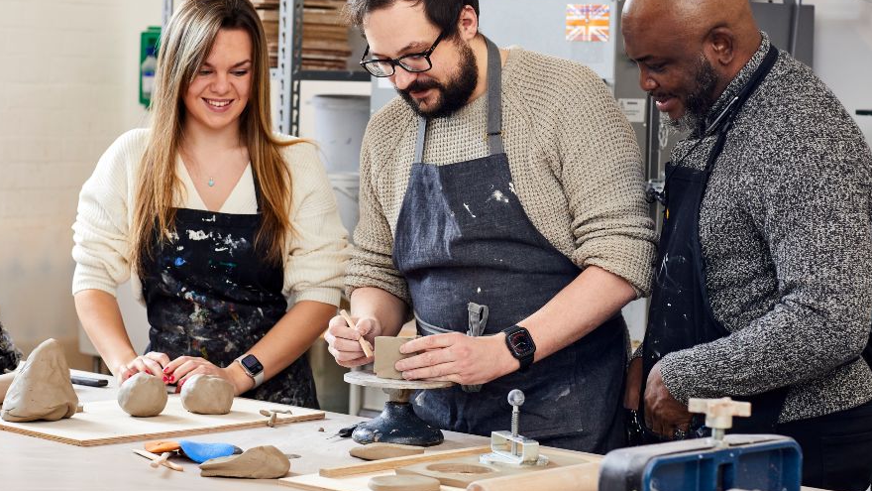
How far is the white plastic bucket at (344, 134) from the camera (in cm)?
452.0
